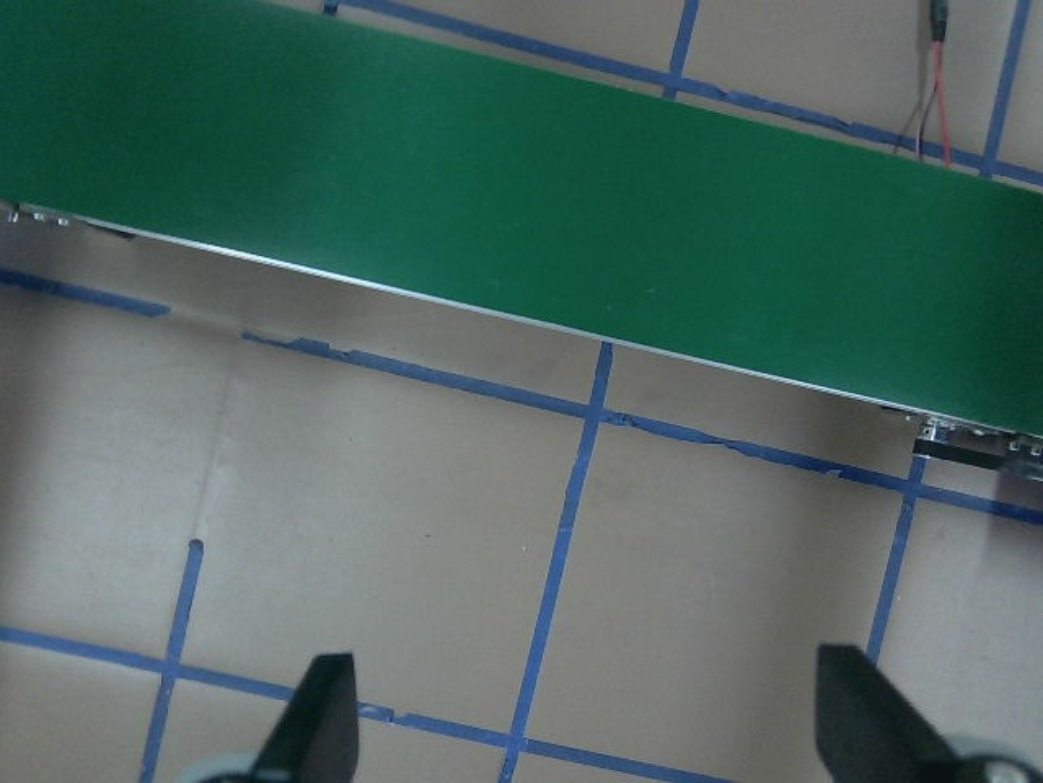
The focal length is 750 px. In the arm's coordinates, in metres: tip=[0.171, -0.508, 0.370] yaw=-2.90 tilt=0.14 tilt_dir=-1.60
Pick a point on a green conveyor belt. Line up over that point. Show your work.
Green conveyor belt: at (290, 137)
Going straight down, the gripper lands at: (525, 495)
Gap right in the image ≈ -0.139 m
Gap up in the image ≈ 0.222 m
Image right, in the arm's axes = (cos(yaw), sin(yaw)) = (cos(-2.90), sin(-2.90)) = (-0.971, -0.239)
Image up, in the arm's axes = (-sin(yaw), cos(yaw)) = (0.239, -0.971)
Move = gap right × image right + gap up × image up = -0.139 × (-0.971, -0.239) + 0.222 × (0.239, -0.971) = (0.188, -0.182) m
Goal = tip + move = (0.171, -0.508) + (0.188, -0.182) = (0.359, -0.690) m
Length of the move = √(0.188² + (-0.182)²) = 0.262 m
Lined up before moving (within 0.02 m)? 0.262 ≥ 0.02, so no
